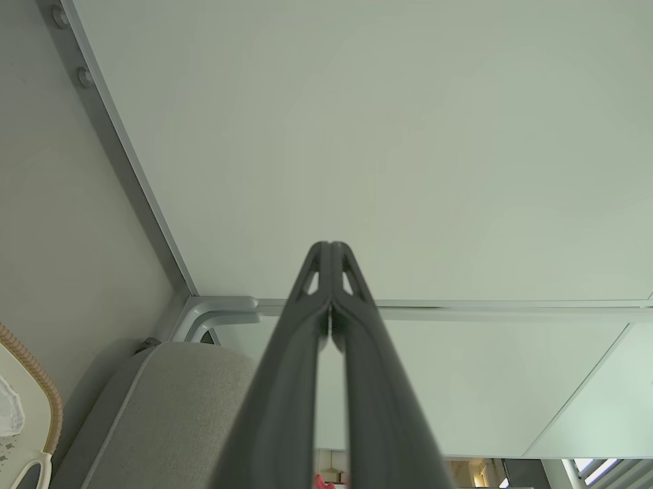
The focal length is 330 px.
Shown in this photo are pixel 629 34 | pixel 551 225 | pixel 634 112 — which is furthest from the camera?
pixel 551 225

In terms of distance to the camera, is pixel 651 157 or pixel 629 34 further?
pixel 651 157

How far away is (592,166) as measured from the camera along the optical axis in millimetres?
573

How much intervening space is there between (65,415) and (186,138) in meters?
0.541

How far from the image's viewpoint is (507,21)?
0.446 m

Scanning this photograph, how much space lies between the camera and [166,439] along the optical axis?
0.511 meters

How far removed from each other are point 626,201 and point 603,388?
0.756 metres

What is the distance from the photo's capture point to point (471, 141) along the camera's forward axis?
0.565 meters

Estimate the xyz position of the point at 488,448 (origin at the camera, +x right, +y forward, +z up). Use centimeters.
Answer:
(66.6, 137.2, -84.1)

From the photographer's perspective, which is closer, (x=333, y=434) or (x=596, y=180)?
(x=596, y=180)

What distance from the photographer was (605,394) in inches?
41.93

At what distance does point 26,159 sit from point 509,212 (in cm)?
84.4

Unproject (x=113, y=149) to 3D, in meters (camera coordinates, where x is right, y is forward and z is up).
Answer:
(-0.446, 0.675, 0.202)

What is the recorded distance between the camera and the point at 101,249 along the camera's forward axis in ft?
2.127

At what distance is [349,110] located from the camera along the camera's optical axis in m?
0.549

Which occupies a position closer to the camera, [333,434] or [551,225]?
[551,225]

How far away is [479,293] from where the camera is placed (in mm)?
812

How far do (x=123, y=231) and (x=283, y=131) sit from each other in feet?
1.408

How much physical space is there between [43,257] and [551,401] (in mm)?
1425

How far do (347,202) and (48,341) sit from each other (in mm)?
579

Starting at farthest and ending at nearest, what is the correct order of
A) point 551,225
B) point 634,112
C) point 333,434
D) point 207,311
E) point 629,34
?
point 333,434
point 207,311
point 551,225
point 634,112
point 629,34

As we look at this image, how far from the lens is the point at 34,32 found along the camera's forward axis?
485mm

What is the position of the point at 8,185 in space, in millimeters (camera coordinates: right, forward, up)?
(-469, 461, 86)
